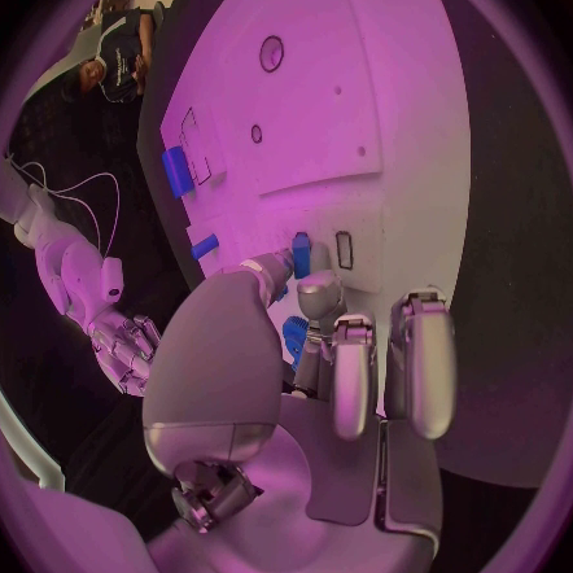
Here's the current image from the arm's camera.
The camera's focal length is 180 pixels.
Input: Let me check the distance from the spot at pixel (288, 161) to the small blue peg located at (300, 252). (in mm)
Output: The distance is about 56 millimetres.
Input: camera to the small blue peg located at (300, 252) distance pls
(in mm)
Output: Around 135 millimetres.
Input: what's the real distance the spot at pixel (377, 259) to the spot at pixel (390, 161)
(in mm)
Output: Just about 53 millimetres.
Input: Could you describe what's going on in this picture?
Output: A metallic robot hand reaches over a pale table lit with a pinkish-purple glow, where several blue objects and some black outlines can be seen. A second robotic arm and hand are on the left, and a person in a dark top is in the background at the upper left.
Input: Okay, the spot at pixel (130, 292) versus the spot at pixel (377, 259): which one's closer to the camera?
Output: The spot at pixel (377, 259), I think.
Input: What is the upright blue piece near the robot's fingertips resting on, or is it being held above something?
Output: It's at the fingertips, over the pale table.
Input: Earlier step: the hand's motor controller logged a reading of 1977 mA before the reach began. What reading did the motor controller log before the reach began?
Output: It logged 1977 mA.
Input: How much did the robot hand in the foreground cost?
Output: I can't tell its price from a photo.
